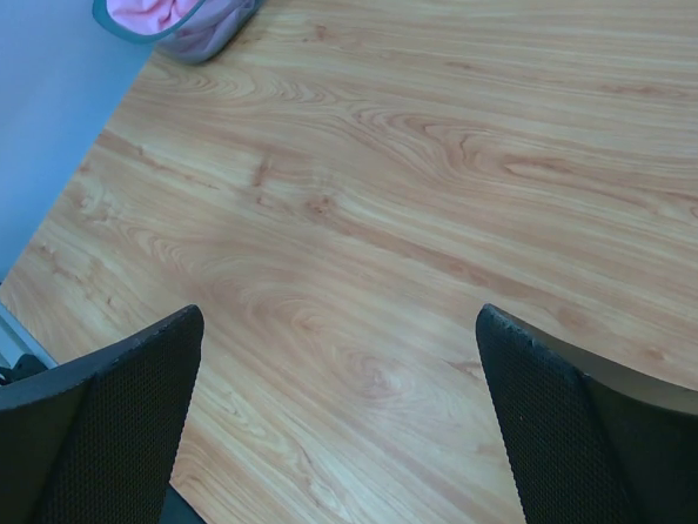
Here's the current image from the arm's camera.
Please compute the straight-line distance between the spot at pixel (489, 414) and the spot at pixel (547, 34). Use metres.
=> My estimate is 0.312 m.
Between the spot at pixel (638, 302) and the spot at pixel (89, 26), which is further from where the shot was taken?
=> The spot at pixel (89, 26), it's more distant.
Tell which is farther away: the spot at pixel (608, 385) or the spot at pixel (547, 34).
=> The spot at pixel (547, 34) is the more distant one.
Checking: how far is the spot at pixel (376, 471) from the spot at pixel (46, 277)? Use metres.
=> My estimate is 0.487 m.
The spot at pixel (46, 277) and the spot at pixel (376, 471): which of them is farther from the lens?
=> The spot at pixel (46, 277) is the farther one.
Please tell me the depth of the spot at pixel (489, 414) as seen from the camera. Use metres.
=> Estimated at 0.296 m.
